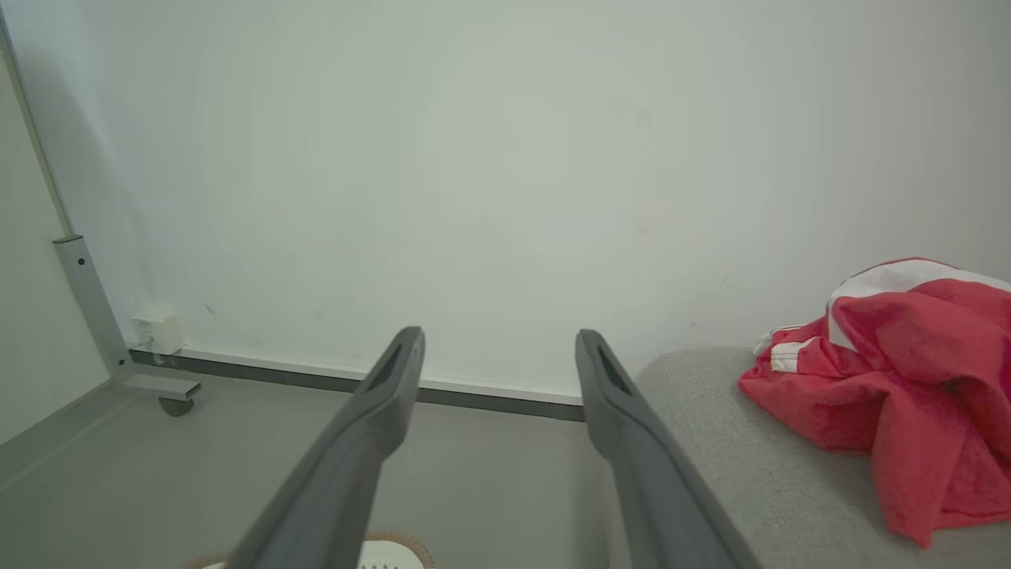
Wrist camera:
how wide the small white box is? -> Roughly 9.7 centimetres.
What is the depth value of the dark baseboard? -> Roughly 82.9 centimetres.
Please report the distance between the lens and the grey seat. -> Roughly 27.6 centimetres.
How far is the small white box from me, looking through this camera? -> Roughly 84.9 centimetres.
